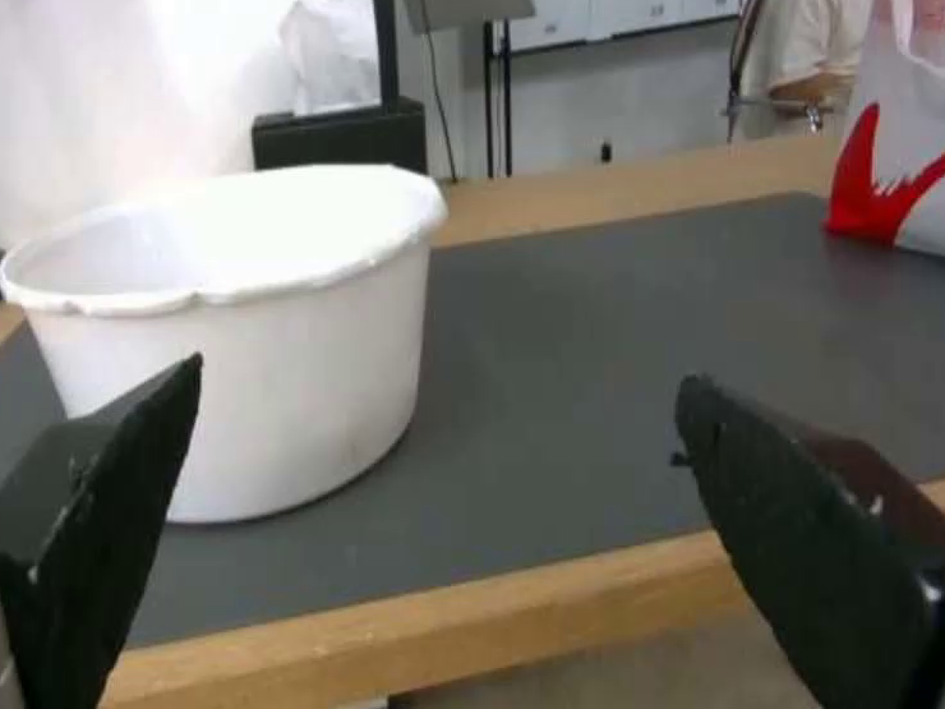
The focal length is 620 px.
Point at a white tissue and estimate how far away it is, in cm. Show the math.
Position in the image: (327, 32)
Edge pixels: (289, 58), (375, 47)
Apparent size = sqrt((375 - 289)^2 + (58 - 47)^2) = 87 px
Real size ≈ 10.1 cm
Depth = focal length * real size / apparent size = 620 * 10.1 / 87 = 72.0 cm
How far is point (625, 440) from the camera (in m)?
0.332
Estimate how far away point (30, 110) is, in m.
0.763
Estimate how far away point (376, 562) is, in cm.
27.6
